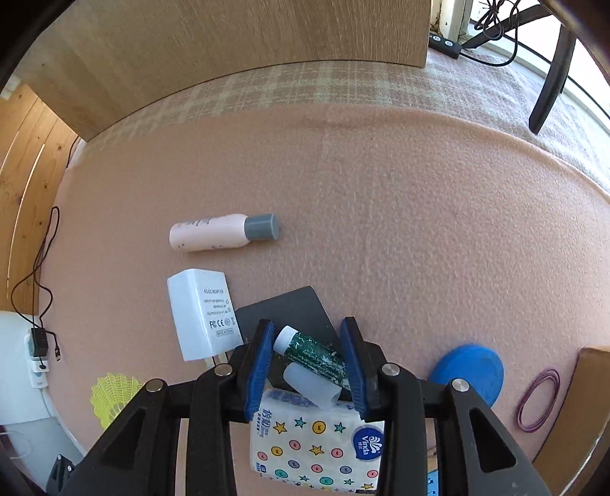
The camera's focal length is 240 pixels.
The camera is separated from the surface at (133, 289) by 156 millimetres.
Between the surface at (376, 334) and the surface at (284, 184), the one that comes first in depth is the surface at (376, 334).
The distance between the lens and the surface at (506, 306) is 103 millimetres.
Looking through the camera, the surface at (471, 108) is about 123 millimetres away.
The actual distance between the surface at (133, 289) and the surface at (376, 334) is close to 185 millimetres.
